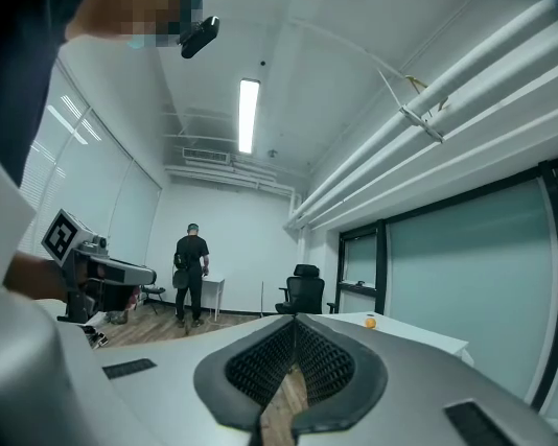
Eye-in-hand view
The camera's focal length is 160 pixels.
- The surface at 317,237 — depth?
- 297 cm
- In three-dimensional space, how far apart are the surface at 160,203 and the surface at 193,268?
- 182 cm
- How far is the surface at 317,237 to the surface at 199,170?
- 268 cm
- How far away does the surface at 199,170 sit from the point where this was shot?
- 297 cm
